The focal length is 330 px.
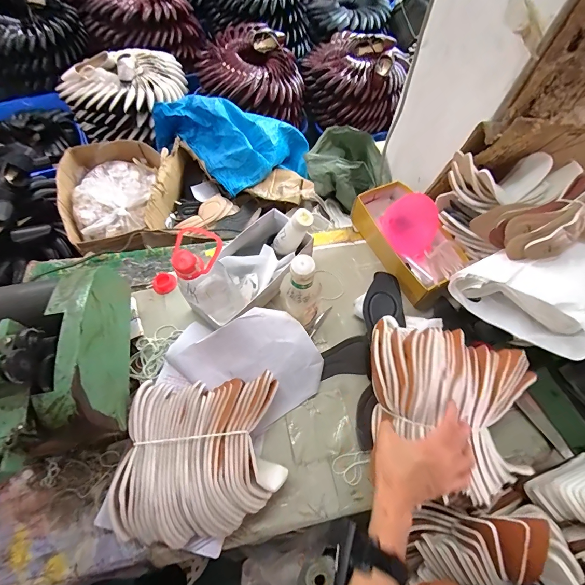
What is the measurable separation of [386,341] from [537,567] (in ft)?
1.11

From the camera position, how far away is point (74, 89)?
4.773 ft

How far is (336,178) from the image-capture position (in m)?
1.03

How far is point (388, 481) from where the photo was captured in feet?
1.29

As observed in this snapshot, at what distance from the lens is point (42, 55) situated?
5.477ft

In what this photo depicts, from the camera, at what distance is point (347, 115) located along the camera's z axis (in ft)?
5.42

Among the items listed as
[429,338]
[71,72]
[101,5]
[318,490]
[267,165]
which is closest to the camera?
[429,338]

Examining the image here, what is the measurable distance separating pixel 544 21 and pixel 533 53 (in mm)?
40

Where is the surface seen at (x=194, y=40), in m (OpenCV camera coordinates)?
(-0.537, -1.385, 1.822)

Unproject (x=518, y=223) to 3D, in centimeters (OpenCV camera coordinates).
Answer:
(38.8, -11.9, 56.9)

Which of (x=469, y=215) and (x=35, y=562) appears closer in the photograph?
(x=35, y=562)

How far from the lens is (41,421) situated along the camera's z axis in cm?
42.1

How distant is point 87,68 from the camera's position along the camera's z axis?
1.49m

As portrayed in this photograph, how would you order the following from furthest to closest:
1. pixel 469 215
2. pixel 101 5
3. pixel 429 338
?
pixel 101 5, pixel 469 215, pixel 429 338

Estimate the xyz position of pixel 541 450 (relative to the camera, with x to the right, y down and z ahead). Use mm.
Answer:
(470, 299, 626)

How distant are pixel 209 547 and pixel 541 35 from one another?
961mm

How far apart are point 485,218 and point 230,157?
96.2 cm

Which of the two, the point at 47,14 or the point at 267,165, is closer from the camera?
the point at 267,165

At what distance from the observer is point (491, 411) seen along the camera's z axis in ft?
1.62

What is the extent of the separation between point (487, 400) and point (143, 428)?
1.761 ft

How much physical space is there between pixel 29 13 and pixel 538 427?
103.89 inches

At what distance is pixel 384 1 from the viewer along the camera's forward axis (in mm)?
1963

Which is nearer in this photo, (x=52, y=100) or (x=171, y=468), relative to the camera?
(x=171, y=468)
